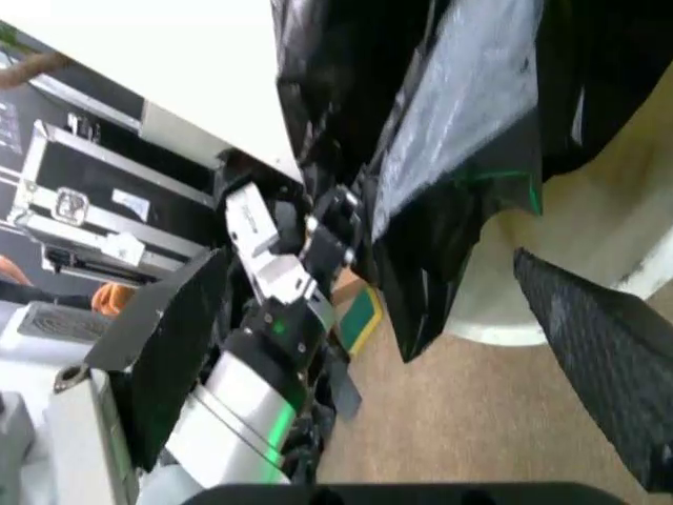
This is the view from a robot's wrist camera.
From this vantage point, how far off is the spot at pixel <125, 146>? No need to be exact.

From the lens, the spot at pixel <125, 146> is about 1.21 m away.

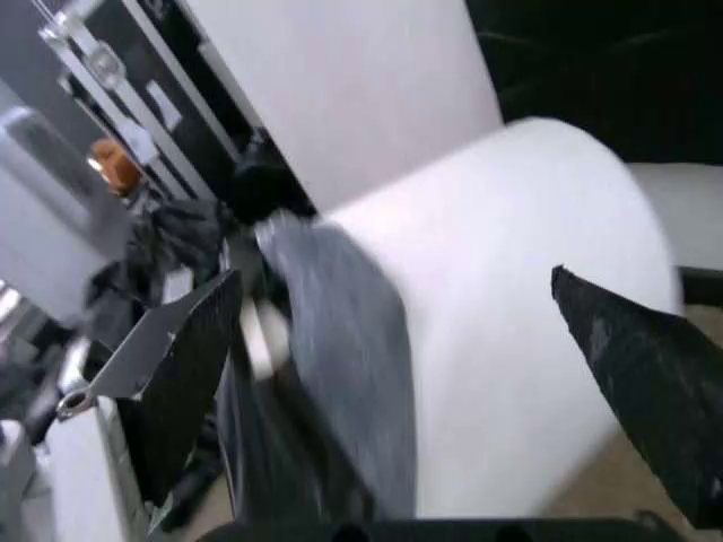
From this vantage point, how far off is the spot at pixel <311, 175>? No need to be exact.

From the lens, the spot at pixel <311, 175> is about 0.92 m away.

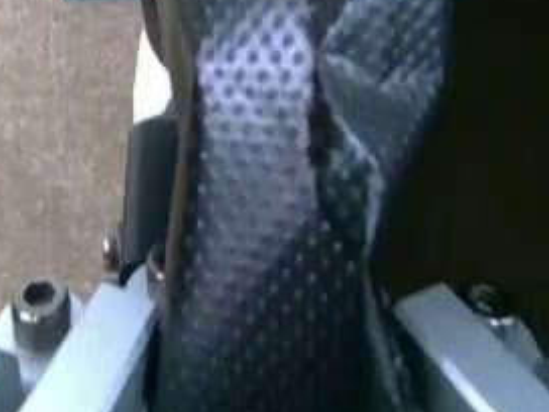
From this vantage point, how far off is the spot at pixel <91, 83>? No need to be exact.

From the lens, the spot at pixel <91, 83> is about 0.50 m away.

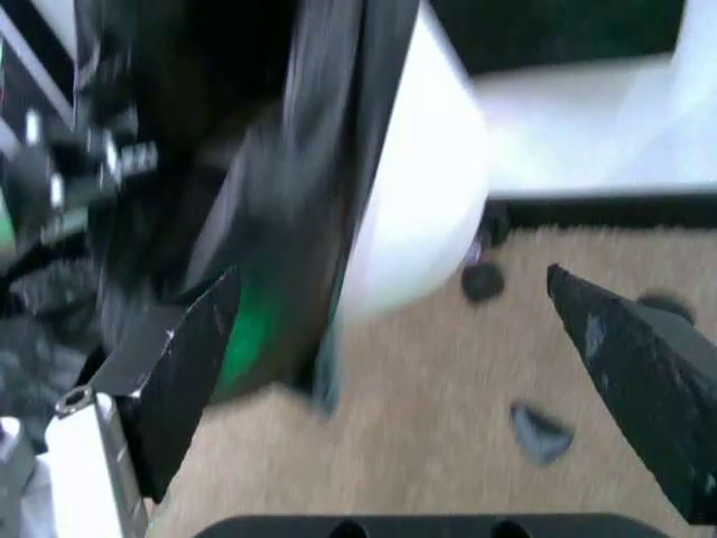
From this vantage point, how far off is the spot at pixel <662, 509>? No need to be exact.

From the lens, the spot at pixel <662, 509> is about 0.35 m away.

